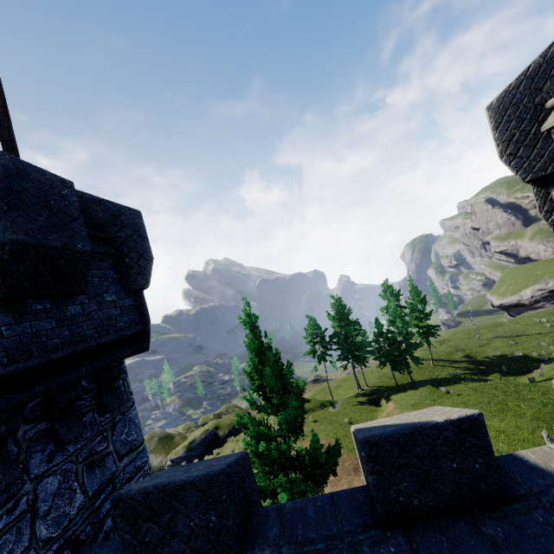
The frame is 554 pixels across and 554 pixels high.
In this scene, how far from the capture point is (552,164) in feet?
17.4

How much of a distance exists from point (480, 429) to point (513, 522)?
2.73 feet

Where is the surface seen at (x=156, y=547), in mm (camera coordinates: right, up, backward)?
(-1396, -3126, -3201)

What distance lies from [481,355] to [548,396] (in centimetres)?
1805

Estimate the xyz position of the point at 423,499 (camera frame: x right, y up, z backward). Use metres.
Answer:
(1.59, -2.41, -3.00)

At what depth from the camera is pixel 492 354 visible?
130ft

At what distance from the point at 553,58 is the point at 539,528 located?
729cm

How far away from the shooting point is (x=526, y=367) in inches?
1315

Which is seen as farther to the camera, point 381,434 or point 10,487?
point 10,487

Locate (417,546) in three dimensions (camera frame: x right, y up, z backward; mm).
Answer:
(1397, -2679, -2752)

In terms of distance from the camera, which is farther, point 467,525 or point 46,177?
point 46,177

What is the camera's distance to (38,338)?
3.75 meters

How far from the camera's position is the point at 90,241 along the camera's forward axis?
17.3 feet

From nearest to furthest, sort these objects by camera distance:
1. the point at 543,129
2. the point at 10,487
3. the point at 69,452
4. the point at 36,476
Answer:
the point at 10,487, the point at 36,476, the point at 69,452, the point at 543,129

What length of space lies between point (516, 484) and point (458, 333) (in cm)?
5836

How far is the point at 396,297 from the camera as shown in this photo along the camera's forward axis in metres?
43.9

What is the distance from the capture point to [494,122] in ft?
19.1

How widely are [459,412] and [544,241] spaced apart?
288 feet

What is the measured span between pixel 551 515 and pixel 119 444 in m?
6.28

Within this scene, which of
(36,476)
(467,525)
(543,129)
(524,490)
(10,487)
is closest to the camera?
(467,525)

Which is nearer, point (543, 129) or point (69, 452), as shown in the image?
point (69, 452)

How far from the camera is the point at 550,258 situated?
64.1 metres

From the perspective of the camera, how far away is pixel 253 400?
9297mm
